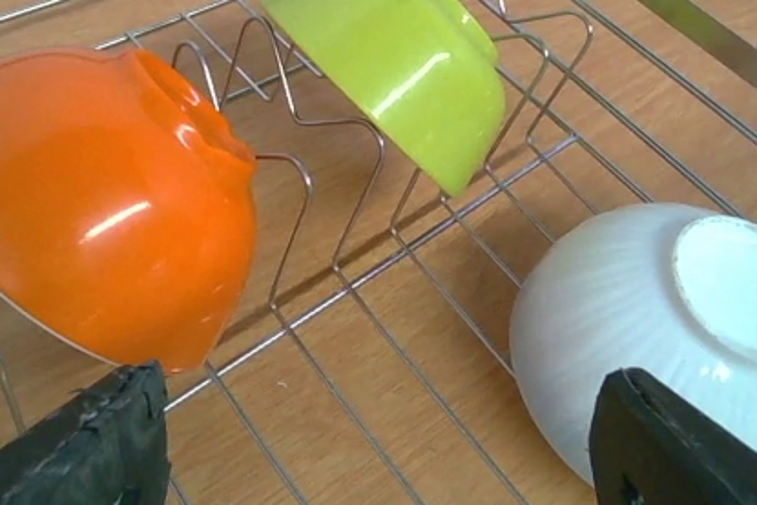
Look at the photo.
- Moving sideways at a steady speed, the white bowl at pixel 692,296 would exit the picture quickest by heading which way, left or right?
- Right.
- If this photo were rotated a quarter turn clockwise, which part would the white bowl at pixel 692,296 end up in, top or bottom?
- Bottom.
